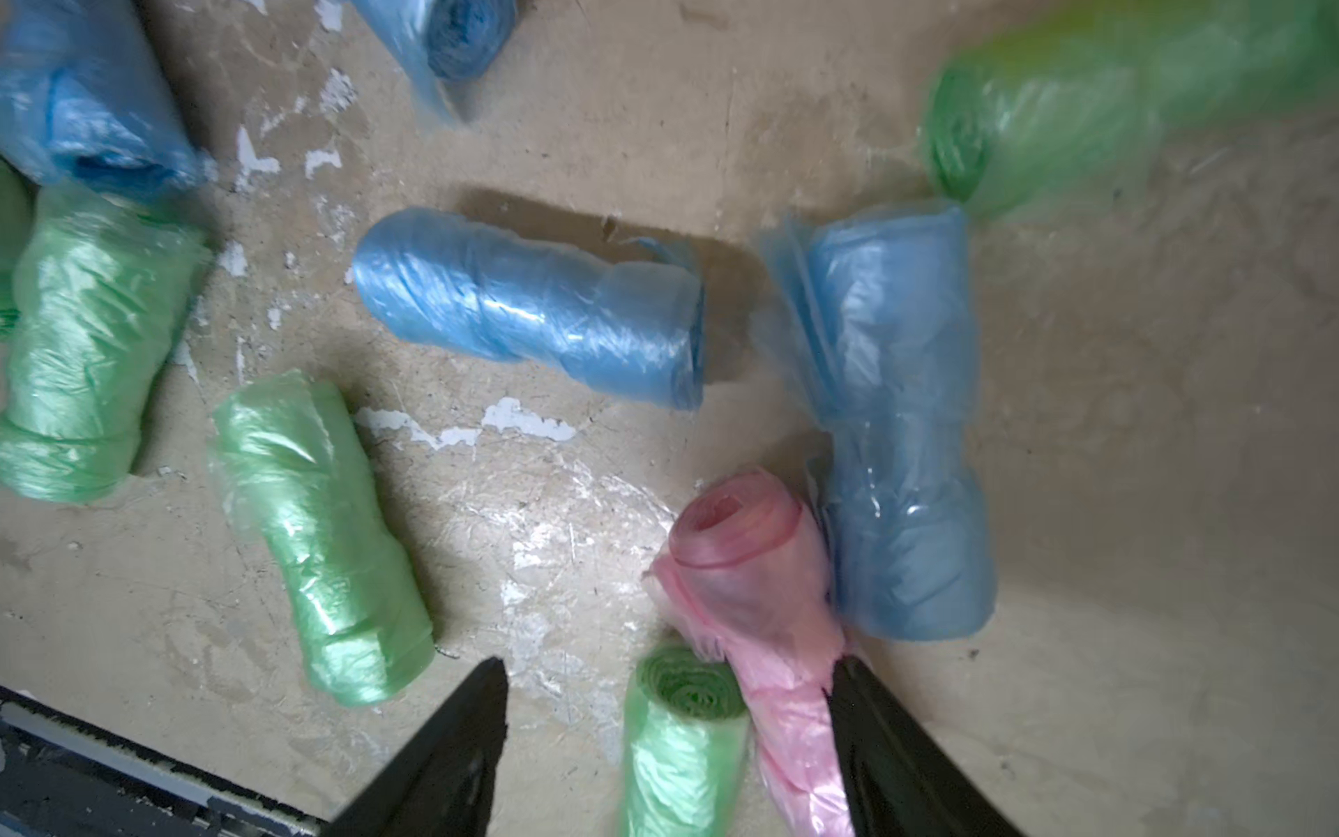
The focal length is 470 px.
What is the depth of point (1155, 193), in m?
0.128
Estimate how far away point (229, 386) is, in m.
0.191
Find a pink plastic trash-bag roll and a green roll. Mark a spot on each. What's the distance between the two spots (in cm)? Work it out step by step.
Pink plastic trash-bag roll: at (741, 573), depth ≈ 11.8 cm
Green roll: at (290, 466), depth ≈ 15.2 cm
Difference across the image ≈ 14.3 cm
Depth difference = 15.2 − 11.8 = 3.4 cm
Distance = √(difference across the image² + depth difference²) = √(14.3² + 3.4²) = 14.7 cm
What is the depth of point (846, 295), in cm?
11.4
